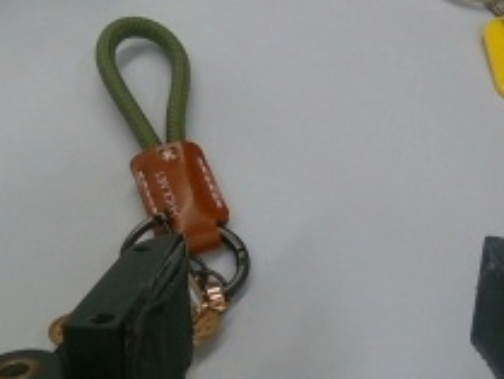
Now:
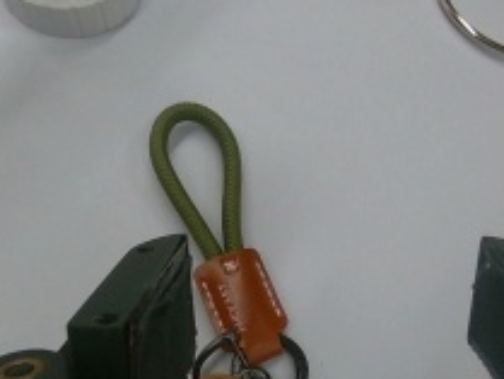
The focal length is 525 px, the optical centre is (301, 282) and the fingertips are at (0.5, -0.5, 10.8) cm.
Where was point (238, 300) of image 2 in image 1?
[176, 188]
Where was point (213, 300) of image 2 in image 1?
[148, 188]
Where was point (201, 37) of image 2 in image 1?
out of view
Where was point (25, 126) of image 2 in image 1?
out of view
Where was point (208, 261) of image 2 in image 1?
[147, 152]
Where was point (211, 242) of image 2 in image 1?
[153, 139]
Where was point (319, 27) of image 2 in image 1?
out of view
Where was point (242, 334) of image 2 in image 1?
[178, 221]
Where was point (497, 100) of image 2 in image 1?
[456, 34]
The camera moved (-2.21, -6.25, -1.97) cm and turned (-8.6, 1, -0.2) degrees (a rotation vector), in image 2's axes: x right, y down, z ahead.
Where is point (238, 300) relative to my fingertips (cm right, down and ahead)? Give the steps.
Match in image 1: (176, 188)
Lens distortion: small
With the camera's turn undone = (176, 188) rotated by (8.6, -1, 0.2) degrees = (162, 103)
Parallax in y = 103 - 300 = -197 px
Pixels from centre = 103 - 282 = -179 px
Depth = (focal length * move down - pixels from centre * move ahead) / parallax = (525 * (-6.25) - (-179) * (-1.97)) / (-197) = (-3281.25 - 352.63) / (-197) = -3633.88 / (-197) = 18.4 cm
Right of the camera = (x - centre x) * depth / focal length = (238 - 301) * 18.4 / 525 = -2.2 cm
Down from the camera = (y - centre y) * depth / focal length = (300 - 282) * 18.4 / 525 = 0.6 cm
From the fingertips = (right, down, depth) - fingertips = (-2.2, 0.6, 18.4) - (0.5, -0.5, 10.8) = (-2.7, 1.1, 7.6) cm
Would the fingertips close on that exact spot? no
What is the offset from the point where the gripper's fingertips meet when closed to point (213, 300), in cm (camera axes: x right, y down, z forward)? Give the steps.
Match in image 1: (148, 188)
Lens distortion: small
With the camera's turn undone = (148, 188) rotated by (8.6, -1, 0.2) degrees = (132, 102)
Parallax in y = 102 - 300 = -198 px
Pixels from centre = 102 - 282 = -180 px
Depth = (focal length * move down - pixels from centre * move ahead) / parallax = (525 * (-6.25) - (-180) * (-1.97)) / (-198) = (-3281.25 - 354.6) / (-198) = -3635.85 / (-198) = 18.4 cm
Right of the camera = (x - centre x) * depth / focal length = (213 - 301) * 18.4 / 525 = -3.1 cm
Down from the camera = (y - centre y) * depth / focal length = (300 - 282) * 18.4 / 525 = 0.6 cm
From the fingertips = (right, down, depth) - fingertips = (-3.1, 0.6, 18.4) - (0.5, -0.5, 10.8) = (-3.6, 1.1, 7.6) cm
Would the fingertips close on that exact spot? no
